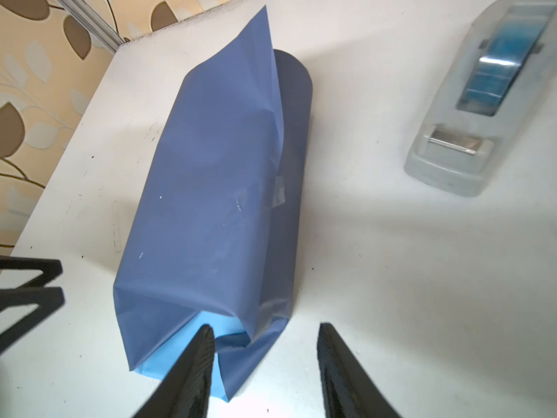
What depth would a depth sensor at the camera report for the tape dispenser seen at (495, 101) in inches? Roughly is fine.
That's 6 inches.
In this image, which is closer: the spot at (526, 336) or the spot at (6, 222)?
It looks like the spot at (526, 336) is nearer.
Say the depth of the spot at (511, 369). Answer in inches. Roughly is fine.
6 inches from the camera.
